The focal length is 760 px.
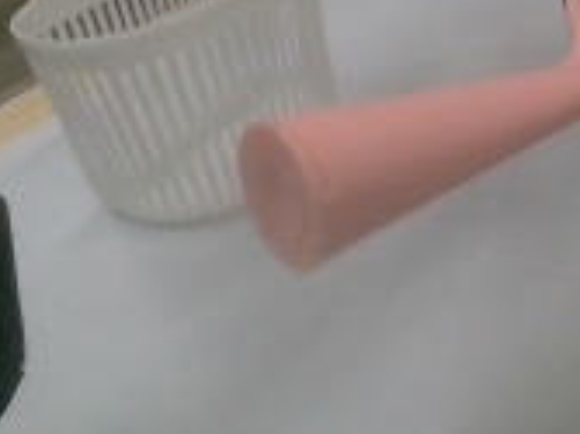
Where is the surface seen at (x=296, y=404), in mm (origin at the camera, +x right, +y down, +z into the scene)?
(2, 58, 239)

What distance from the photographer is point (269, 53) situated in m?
0.30

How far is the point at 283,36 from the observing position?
30.2 cm

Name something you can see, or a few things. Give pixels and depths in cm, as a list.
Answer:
- handle [421, 151]: 15.1 cm

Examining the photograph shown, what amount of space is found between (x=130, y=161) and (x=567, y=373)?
0.18 m

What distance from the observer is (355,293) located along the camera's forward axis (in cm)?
27.3

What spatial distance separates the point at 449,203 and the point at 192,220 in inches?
4.26

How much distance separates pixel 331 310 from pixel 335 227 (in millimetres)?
127

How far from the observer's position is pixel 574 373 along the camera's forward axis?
0.742 ft

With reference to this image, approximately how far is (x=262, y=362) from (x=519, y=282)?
0.09 m

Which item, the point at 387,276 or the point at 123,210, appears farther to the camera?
the point at 123,210

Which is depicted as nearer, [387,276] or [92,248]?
[387,276]

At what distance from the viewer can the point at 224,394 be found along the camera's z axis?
247 mm

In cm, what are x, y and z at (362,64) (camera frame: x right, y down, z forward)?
(4.0, -8.4, 41.2)

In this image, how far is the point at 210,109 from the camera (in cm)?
29.0

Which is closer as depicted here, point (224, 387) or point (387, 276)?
point (224, 387)

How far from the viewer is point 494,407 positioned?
223 millimetres

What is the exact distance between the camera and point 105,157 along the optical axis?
30.8 cm
